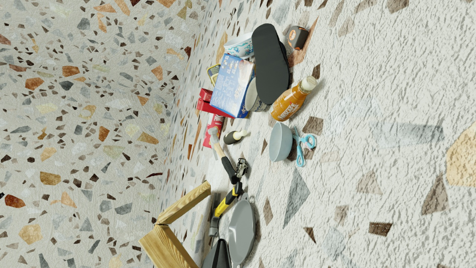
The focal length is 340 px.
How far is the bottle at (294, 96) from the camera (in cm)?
86.9
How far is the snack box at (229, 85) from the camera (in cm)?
126.1
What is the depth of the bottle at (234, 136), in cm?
127.7
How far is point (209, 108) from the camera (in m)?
1.39
